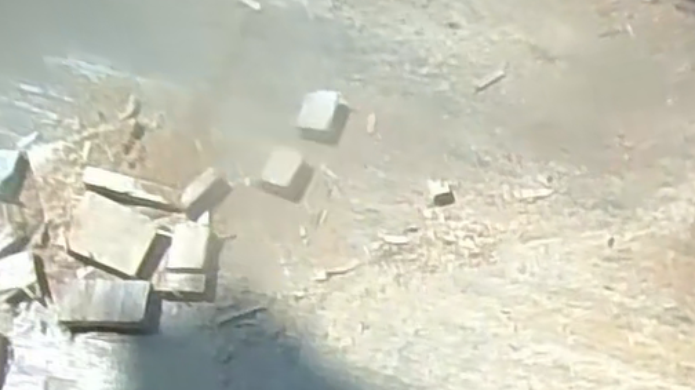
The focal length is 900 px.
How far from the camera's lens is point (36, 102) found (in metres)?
0.388

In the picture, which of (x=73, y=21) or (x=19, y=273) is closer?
(x=19, y=273)

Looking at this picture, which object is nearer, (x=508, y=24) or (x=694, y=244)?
(x=694, y=244)

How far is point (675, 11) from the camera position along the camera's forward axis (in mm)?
390

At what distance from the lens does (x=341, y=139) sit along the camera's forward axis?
36.3 centimetres

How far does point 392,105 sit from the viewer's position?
0.369 metres

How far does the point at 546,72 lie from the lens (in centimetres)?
37.0

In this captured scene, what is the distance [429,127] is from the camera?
0.363 m

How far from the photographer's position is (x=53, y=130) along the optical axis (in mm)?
381

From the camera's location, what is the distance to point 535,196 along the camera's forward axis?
1.145 ft

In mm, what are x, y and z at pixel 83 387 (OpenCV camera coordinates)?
(-97, 71, 334)

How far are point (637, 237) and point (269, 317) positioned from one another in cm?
14.3

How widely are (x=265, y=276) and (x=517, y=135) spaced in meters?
0.115

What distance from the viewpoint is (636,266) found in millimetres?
334

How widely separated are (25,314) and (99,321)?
32 millimetres

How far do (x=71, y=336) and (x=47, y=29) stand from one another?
0.457 ft

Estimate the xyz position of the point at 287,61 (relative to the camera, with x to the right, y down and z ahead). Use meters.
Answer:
(-0.025, -0.056, 0.379)

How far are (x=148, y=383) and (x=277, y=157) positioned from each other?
100 millimetres

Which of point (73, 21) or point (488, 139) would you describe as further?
point (73, 21)

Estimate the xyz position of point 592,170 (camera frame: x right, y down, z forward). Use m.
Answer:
(0.097, -0.010, 0.352)

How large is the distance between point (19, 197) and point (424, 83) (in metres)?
0.168
